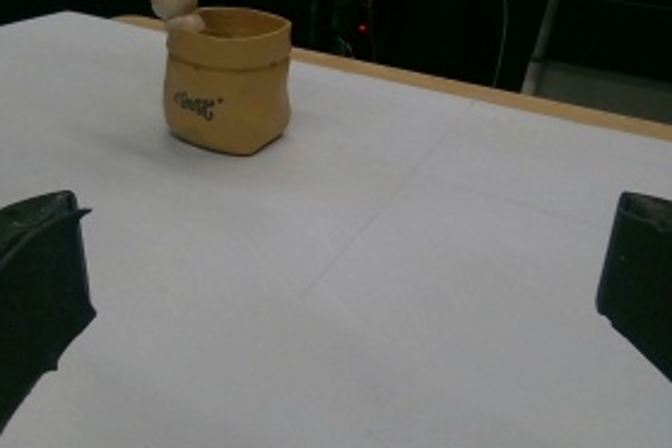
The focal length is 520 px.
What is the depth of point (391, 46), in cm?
191.4
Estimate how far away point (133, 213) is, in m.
0.281
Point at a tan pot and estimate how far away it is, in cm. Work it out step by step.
Pixel: (225, 78)
Endpoints: (164, 80), (285, 80)
Apparent size = 285 - 164 = 121 px
Real size ≈ 7.7 cm
Distance from the camera = focal length · real size / apparent size = 520 · 7.7 / 121 = 33.1 cm
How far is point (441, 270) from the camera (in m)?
0.245
